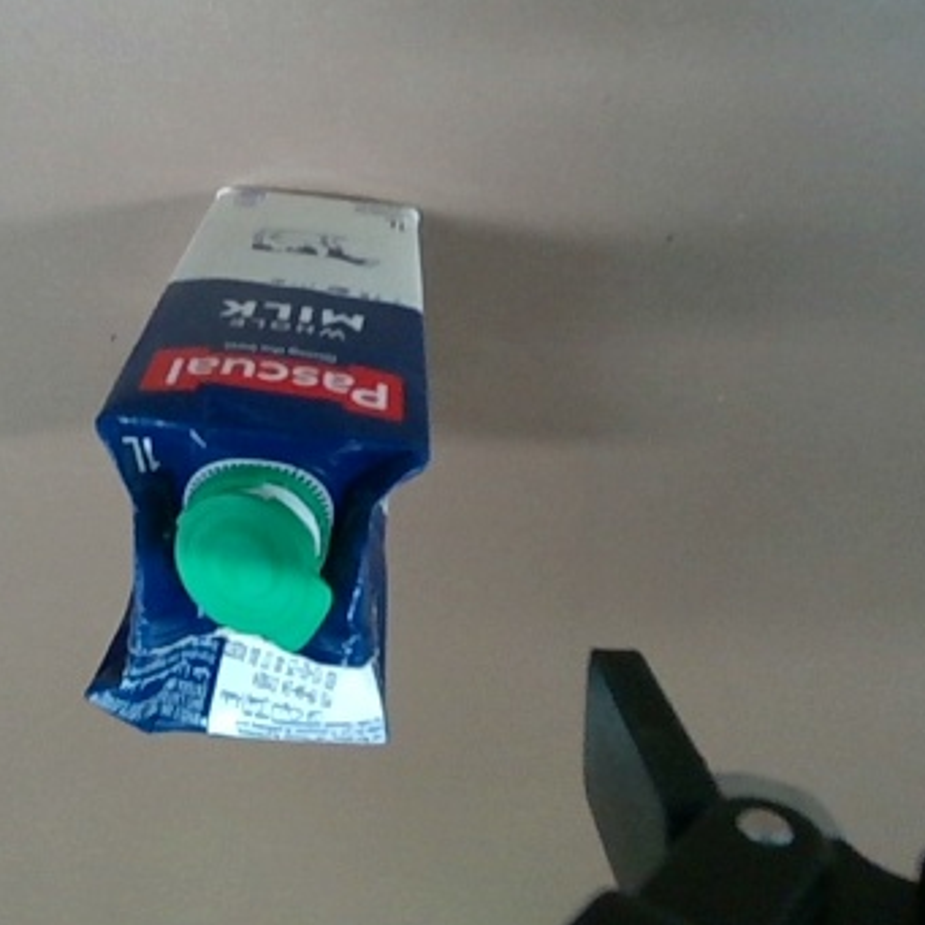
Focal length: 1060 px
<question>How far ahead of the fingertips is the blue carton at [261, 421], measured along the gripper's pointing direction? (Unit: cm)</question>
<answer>5.2 centimeters.</answer>
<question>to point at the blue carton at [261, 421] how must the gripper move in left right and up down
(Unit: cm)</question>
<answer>Left by 0.7 centimeters / up by 3.5 centimeters.</answer>
